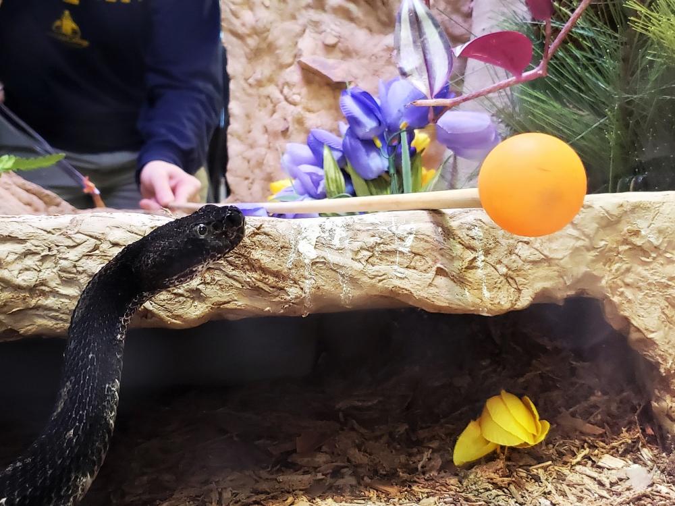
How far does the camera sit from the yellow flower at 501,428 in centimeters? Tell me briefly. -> That's 31.3 centimeters.
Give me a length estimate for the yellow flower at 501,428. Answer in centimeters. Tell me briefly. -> It's 5.0 centimeters long.
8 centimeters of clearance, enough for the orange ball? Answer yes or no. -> yes
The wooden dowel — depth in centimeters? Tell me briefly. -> About 29.9 centimeters from the camera.
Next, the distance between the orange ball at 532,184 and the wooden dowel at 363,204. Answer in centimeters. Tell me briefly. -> The distance is about 9.7 centimeters.
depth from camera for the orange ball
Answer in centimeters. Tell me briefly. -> Its depth is about 22.5 centimeters.
